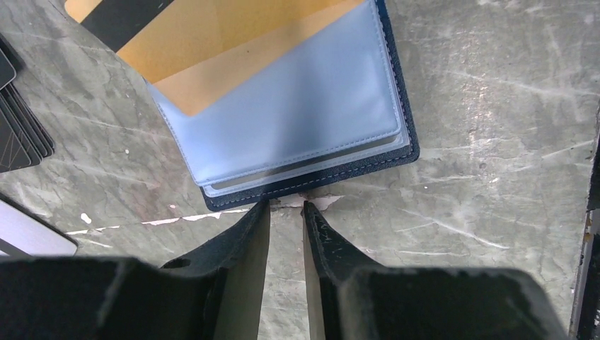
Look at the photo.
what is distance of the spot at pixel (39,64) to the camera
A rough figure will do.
about 14 centimeters
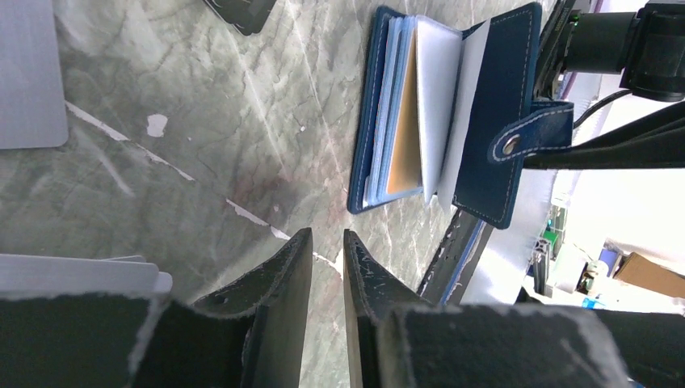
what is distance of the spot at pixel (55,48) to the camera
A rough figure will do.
about 8 centimeters
